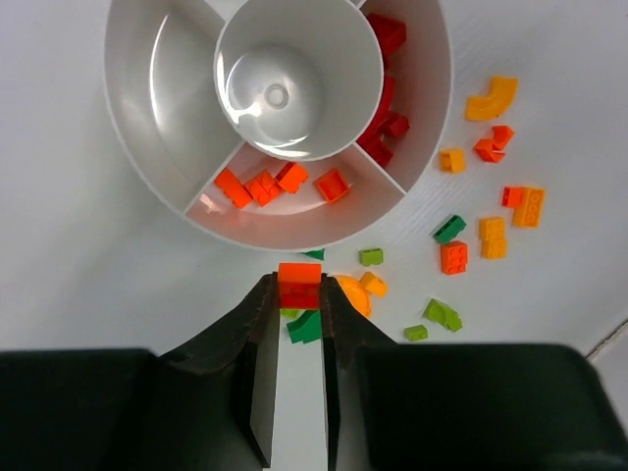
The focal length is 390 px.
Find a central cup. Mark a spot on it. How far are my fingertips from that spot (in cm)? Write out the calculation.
Where the fingertips would meet: pixel (300, 283), depth ≈ 14.9 cm
Central cup: pixel (299, 68), depth ≈ 22.3 cm
Forward = object depth − fingertip depth = 22.3 − 14.9 = 7.4 cm
Right of the fingertips ≈ -0.4 cm
Down from the fingertips ≈ -11.6 cm
Total distance = √(forward² + right² + down²) = √(7.4² + (-0.4)² + (-11.6)²) = 13.8 cm
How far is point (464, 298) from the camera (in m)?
0.319
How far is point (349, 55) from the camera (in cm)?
15.4
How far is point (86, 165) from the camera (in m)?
0.236
